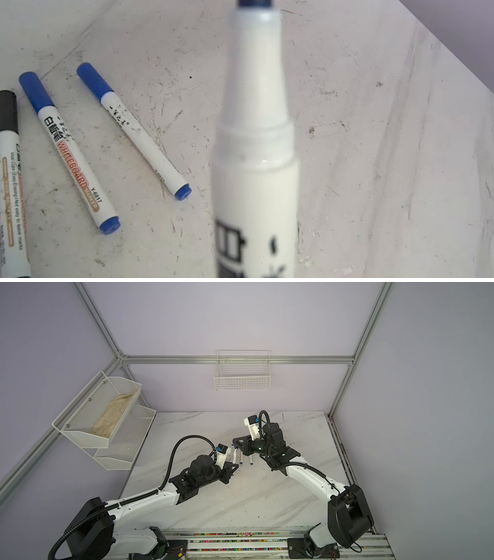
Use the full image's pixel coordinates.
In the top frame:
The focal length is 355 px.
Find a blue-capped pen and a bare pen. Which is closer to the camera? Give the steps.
Blue-capped pen: pixel (68, 151), depth ≈ 25.4 cm
Bare pen: pixel (257, 210), depth ≈ 5.4 cm
Compare the depths: 5.4 < 25.4
Answer: bare pen
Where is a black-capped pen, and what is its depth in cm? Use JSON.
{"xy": [11, 189], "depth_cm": 23.0}
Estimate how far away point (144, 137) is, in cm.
28.0
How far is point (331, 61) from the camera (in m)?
0.434
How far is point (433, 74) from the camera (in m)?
0.496
